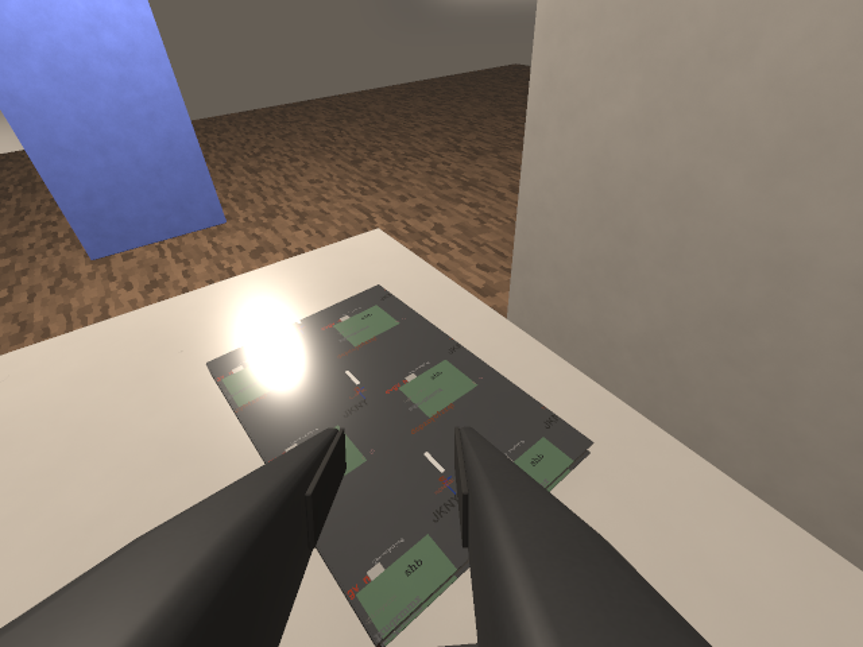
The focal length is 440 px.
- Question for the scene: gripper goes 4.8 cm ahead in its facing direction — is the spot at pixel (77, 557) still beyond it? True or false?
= true
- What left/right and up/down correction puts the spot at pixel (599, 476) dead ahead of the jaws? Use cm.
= 11.3 to the right and 8.4 down
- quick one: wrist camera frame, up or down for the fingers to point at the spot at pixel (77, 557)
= down
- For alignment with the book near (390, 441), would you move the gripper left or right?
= left
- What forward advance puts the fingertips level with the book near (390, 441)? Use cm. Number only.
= 15.1
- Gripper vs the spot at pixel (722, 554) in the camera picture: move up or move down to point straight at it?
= down
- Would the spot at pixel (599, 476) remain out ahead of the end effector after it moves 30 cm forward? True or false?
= false
